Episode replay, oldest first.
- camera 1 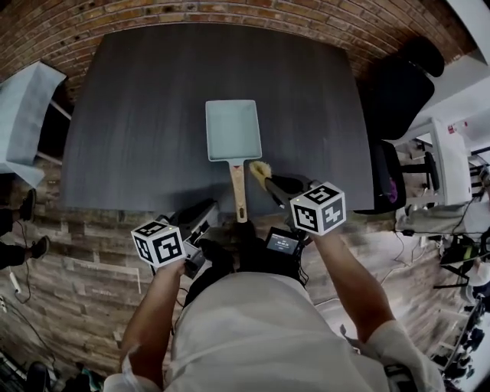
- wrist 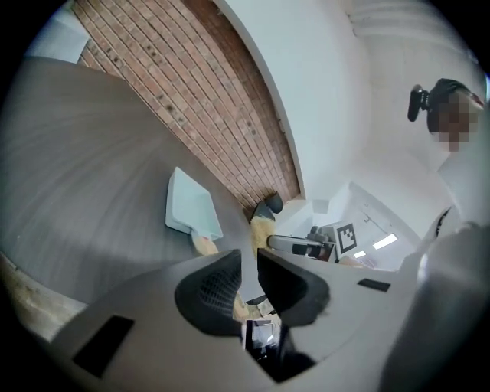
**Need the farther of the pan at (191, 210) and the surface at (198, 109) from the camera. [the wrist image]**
surface at (198, 109)

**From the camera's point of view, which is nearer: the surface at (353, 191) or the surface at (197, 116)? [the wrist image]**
surface at (197, 116)

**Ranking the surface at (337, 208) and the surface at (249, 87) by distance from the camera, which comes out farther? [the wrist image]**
surface at (337, 208)

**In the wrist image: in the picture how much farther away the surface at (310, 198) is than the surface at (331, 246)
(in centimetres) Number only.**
124.0

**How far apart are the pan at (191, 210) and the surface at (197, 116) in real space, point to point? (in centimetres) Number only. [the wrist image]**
60.7

